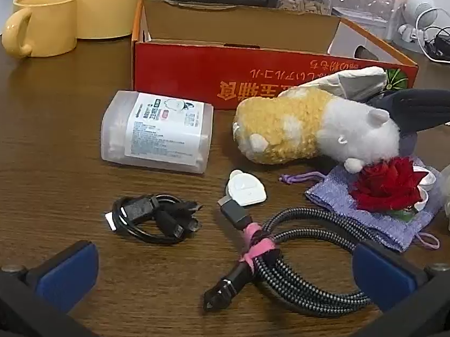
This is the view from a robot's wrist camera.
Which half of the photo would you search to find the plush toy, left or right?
right
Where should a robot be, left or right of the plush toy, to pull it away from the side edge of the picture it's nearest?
left
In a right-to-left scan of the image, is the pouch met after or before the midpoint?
before
